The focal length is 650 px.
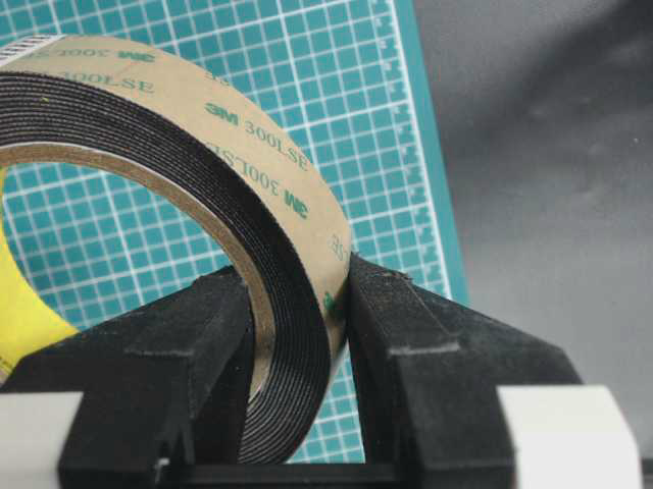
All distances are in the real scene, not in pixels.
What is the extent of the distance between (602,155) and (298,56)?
0.493 feet

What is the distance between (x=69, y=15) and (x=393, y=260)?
0.187m

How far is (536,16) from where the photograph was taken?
0.958ft

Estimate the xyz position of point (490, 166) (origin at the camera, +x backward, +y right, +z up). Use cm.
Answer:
(-30.8, 8.4, 3.5)

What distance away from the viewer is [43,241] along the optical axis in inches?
12.39

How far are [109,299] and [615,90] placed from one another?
0.261m

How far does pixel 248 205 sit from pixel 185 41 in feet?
0.650

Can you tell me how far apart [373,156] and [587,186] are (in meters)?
0.103

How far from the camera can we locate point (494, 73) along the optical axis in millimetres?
298

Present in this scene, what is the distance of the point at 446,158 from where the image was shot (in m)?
0.307

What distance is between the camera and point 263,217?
0.122 metres

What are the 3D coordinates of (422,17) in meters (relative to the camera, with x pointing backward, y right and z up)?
(-0.291, 0.049, 0.100)

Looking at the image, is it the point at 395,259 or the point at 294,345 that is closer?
the point at 294,345

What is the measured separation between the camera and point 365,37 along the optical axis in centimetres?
29.3

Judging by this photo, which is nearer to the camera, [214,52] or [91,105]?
[91,105]

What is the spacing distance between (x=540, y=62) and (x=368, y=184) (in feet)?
0.315

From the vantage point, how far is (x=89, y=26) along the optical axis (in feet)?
0.961

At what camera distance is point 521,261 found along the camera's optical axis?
1.046ft

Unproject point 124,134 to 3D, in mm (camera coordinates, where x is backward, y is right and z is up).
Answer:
(-120, -35, 20)

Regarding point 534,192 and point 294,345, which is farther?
point 534,192

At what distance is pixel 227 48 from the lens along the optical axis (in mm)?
294
